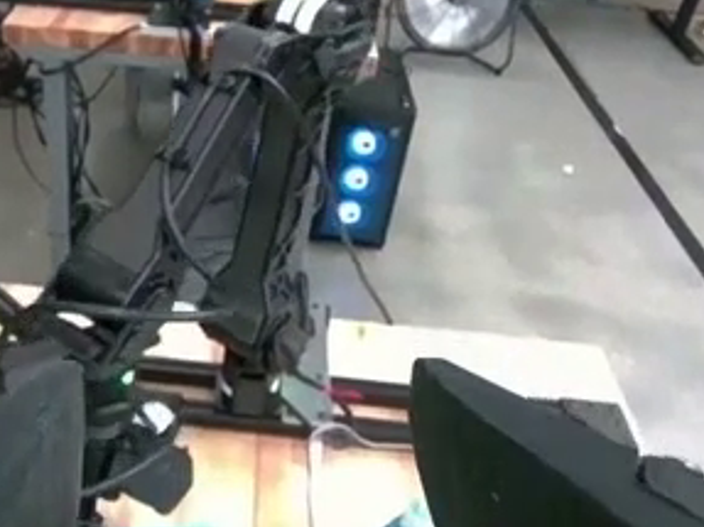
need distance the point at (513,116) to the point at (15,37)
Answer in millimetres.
2451 mm
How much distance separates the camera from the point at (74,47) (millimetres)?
1593 mm
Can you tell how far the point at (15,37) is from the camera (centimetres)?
156.5 cm
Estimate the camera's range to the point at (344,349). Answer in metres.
0.907 m
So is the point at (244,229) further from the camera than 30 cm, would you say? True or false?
true
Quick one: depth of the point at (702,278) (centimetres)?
278.7 cm
